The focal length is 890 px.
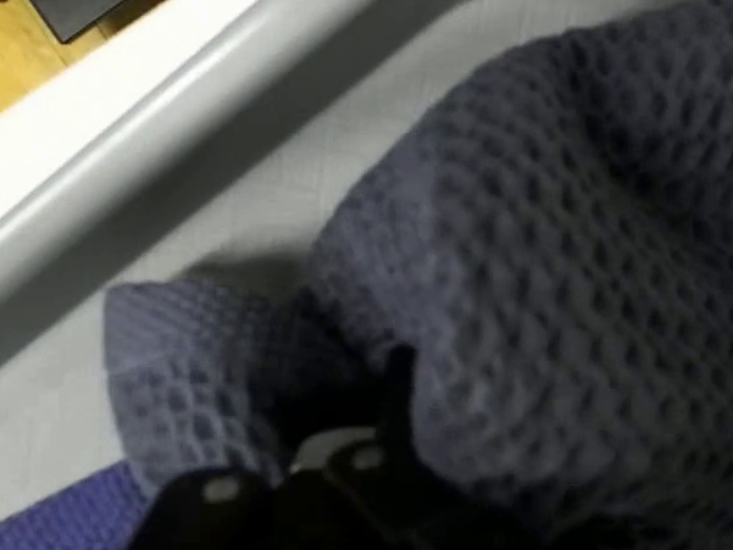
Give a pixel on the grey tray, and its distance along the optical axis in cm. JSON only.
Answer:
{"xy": [38, 396], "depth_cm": 19.4}

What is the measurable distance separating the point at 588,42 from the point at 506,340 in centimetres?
5.0

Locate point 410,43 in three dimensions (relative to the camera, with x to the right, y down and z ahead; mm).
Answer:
(8, -42, 164)

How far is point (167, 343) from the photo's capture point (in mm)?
146

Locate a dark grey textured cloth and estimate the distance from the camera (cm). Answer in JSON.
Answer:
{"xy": [600, 273], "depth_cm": 11.2}

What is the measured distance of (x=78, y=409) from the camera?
0.19m

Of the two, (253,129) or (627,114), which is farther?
(253,129)

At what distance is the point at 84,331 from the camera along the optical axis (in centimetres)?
18.9

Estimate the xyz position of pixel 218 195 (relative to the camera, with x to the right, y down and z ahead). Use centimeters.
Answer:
(-2.8, -1.5, 17.6)

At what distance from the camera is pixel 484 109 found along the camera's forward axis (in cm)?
12.1

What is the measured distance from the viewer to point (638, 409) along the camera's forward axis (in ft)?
0.35

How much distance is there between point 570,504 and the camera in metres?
0.11

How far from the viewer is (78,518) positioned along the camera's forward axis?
196 mm

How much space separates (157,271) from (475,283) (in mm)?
92

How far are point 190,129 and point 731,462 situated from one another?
4.08 inches

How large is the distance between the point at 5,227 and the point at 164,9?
0.162 ft

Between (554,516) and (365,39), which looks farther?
(365,39)

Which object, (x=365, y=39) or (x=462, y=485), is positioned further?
(x=365, y=39)

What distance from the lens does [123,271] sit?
184 mm
